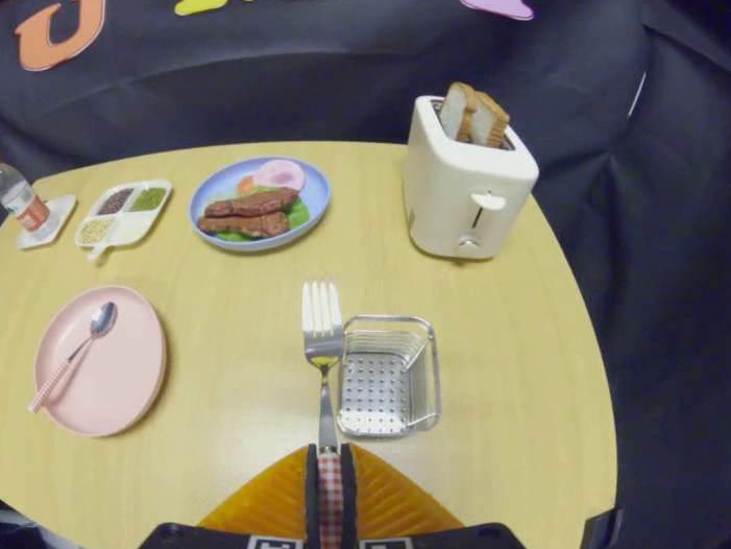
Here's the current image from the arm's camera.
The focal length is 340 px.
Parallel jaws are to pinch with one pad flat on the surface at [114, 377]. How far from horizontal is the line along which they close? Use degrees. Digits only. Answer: 89
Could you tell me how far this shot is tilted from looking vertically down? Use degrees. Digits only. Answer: 35
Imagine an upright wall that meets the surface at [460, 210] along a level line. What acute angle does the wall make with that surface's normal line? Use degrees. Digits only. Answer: 89
